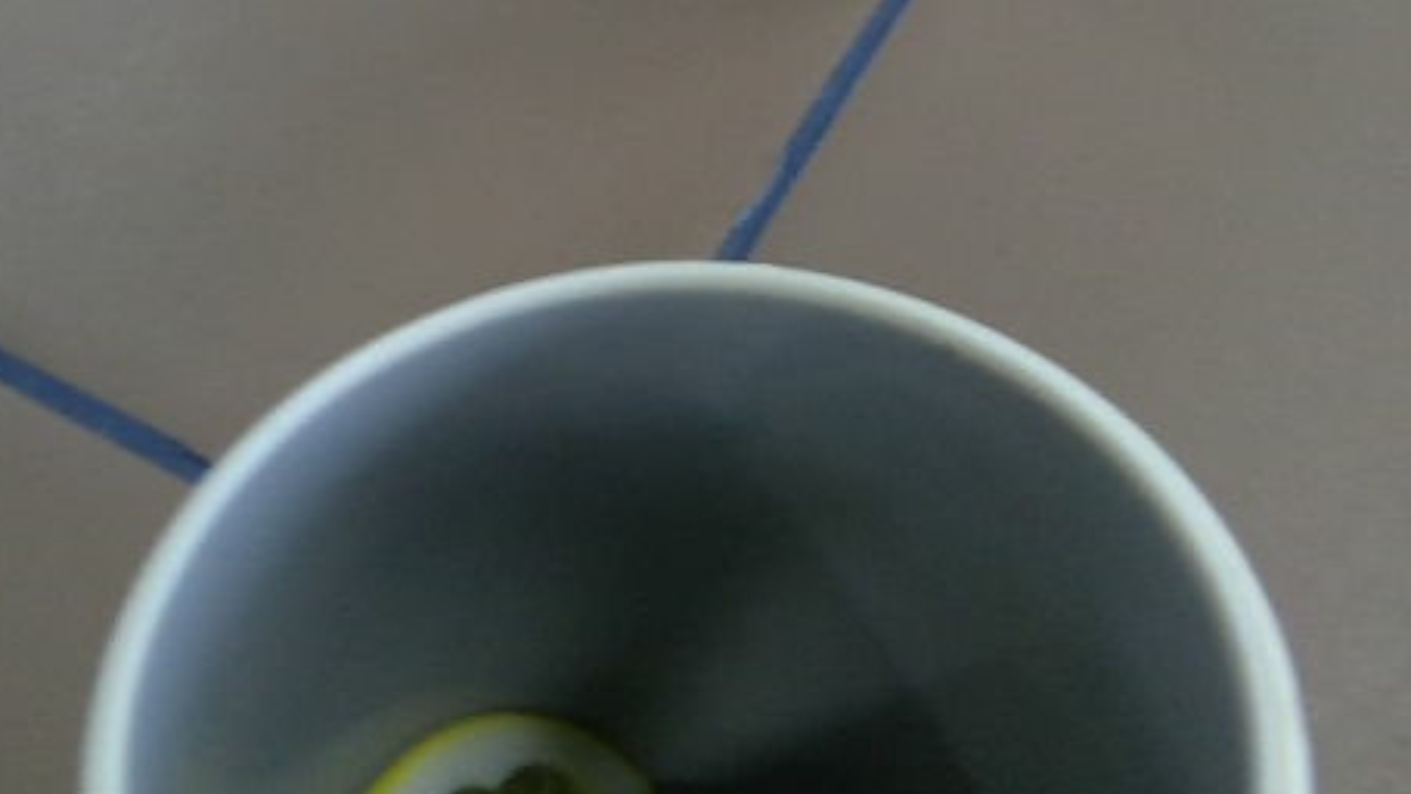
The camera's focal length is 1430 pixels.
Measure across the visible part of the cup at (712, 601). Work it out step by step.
Actual span: about 10.3 cm
Opposite edges: (128, 601), (1266, 601)
Apparent span = 1266 - 128 = 1138 px
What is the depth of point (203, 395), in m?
0.427
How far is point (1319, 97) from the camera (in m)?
0.496
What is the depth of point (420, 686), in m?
0.163
